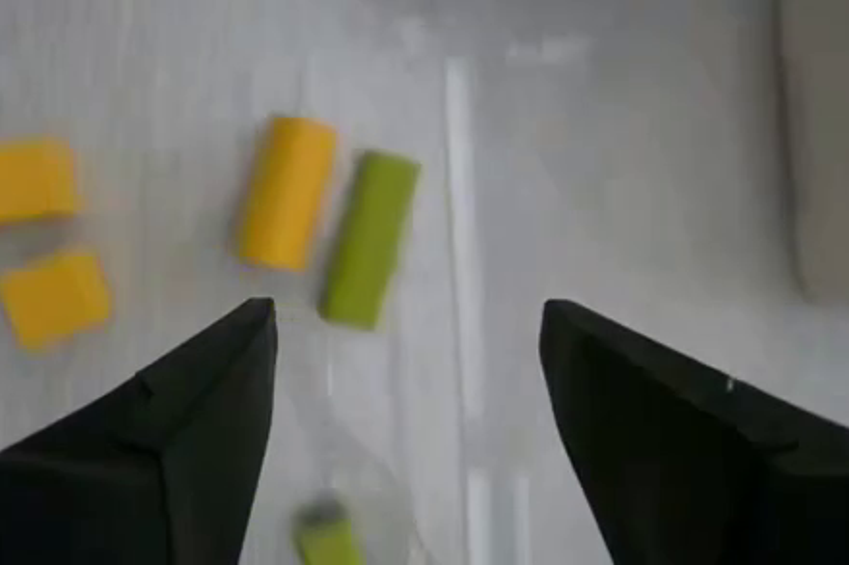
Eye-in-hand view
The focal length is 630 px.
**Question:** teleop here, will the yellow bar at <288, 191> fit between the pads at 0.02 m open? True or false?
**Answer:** False

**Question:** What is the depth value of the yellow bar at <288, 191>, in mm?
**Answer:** Approximately 248 mm

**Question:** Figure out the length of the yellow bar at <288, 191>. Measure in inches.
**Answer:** Approximately 2.4 in

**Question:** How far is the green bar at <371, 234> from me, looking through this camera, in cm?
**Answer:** Approximately 26.8 cm

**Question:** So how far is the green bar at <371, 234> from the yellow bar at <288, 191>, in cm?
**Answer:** Approximately 4.3 cm

